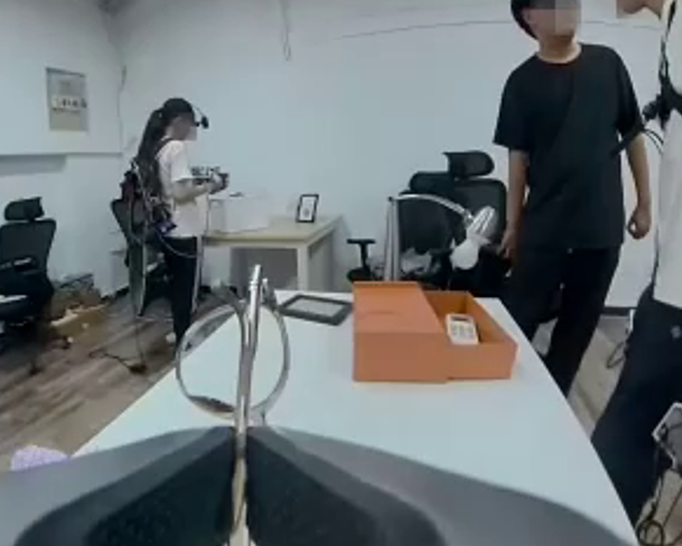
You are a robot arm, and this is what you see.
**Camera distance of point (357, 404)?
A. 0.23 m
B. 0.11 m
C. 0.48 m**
C

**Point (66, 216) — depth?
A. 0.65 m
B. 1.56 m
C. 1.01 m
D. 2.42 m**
D

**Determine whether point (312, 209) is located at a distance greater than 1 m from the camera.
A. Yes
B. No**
A

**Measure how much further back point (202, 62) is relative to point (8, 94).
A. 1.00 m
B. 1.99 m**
A

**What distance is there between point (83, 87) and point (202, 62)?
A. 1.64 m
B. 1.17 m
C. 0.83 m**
B

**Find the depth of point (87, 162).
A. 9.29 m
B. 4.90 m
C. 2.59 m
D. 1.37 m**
C

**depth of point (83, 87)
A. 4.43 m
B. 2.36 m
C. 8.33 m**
B

